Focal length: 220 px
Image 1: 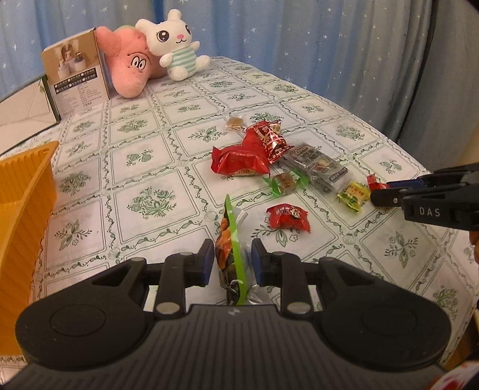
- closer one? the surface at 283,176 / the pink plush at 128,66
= surface at 283,176
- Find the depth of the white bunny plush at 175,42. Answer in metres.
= 0.410
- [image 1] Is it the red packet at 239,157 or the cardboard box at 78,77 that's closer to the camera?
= red packet
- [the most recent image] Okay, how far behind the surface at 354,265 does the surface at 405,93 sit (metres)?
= 0.651
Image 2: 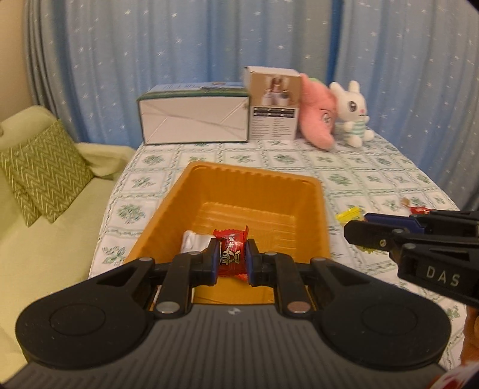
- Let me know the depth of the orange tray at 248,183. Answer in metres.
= 0.358
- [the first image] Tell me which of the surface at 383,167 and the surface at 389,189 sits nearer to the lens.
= surface at 389,189
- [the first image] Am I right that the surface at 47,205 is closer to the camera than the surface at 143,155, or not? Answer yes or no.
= Yes.
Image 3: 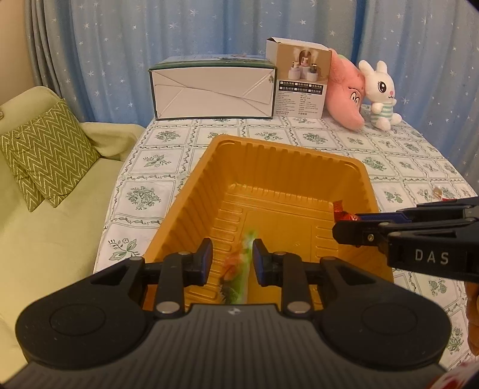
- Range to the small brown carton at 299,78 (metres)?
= 0.454
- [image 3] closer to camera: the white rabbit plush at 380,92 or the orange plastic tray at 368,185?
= orange plastic tray
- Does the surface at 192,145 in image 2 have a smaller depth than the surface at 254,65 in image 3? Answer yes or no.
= No.
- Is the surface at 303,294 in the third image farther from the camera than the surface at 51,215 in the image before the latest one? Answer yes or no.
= No.
